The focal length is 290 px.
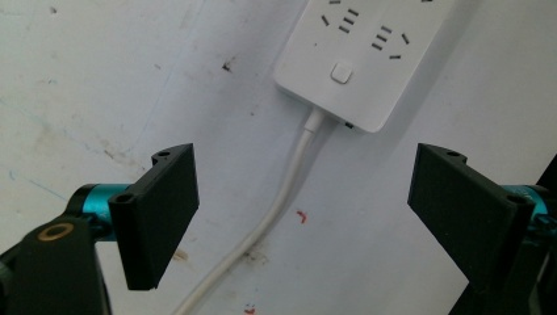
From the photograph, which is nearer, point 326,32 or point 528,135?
point 326,32

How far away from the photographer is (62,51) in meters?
0.239

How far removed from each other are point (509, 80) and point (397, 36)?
102 millimetres

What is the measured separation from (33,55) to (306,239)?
0.279 meters

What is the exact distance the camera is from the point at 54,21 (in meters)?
0.237

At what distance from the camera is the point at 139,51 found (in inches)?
9.21

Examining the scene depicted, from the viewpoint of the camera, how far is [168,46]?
232mm

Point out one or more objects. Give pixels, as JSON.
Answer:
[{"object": "white cord", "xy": [276, 202]}]

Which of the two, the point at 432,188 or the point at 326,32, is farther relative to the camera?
the point at 326,32

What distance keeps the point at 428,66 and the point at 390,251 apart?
15.0 cm

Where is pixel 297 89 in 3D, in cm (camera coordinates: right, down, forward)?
(1.3, -4.7, 19.8)

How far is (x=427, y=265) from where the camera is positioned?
0.759 feet

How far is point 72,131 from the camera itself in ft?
0.800

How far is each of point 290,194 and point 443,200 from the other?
152mm

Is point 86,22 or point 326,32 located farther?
point 86,22

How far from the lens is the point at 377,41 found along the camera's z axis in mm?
192

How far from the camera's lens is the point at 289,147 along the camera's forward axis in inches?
9.09

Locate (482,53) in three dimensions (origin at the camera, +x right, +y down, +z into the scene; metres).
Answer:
(0.156, -0.080, 0.216)
